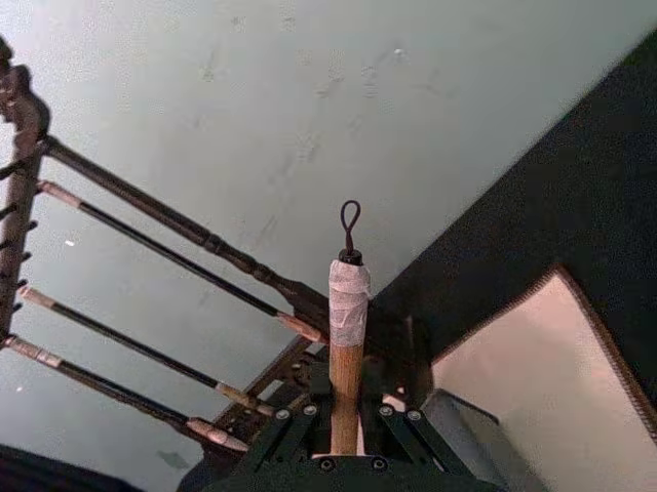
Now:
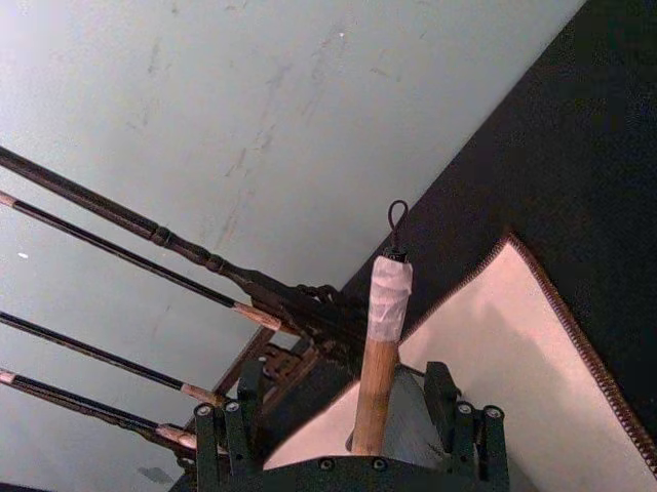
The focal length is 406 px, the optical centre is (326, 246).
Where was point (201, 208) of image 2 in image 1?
[243, 211]
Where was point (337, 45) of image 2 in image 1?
[391, 61]
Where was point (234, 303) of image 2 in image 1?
[277, 313]
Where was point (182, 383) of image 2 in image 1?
[217, 382]
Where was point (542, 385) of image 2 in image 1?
[587, 426]
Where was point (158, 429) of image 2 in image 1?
[188, 423]
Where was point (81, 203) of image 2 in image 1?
[141, 207]
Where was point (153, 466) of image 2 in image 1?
[172, 452]
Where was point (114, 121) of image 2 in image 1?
[167, 122]
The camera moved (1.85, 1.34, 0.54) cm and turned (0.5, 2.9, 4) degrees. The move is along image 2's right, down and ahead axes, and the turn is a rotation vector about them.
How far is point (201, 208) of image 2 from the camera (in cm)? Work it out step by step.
In image 1: (243, 211)
Lens distortion: small
Corrected for the turn = (243, 211) rotated by (-0.5, -2.9, -4) degrees = (219, 221)
Disparity in x = 219 - 201 = 18 px
Pixels from centre = 219 - 326 = -107 px
Depth = (focal length * move right - pixels from centre * move ahead) / disparity = (406 * 1.85 - (-107) * 0.54) / 18 = (751.1 - (-57.78)) / 18 = 808.88 / 18 = 44.9 cm
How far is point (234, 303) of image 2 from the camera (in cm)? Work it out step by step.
In image 1: (277, 313)
Lens distortion: small
Corrected for the turn = (277, 313) rotated by (-0.5, -2.9, -4) degrees = (261, 321)
Disparity in x = 261 - 234 = 27 px
Pixels from centre = 261 - 326 = -65 px
Depth = (focal length * move right - pixels from centre * move ahead) / disparity = (406 * 1.85 - (-65) * 0.54) / 27 = (751.1 - (-35.1)) / 27 = 786.2 / 27 = 29.1 cm
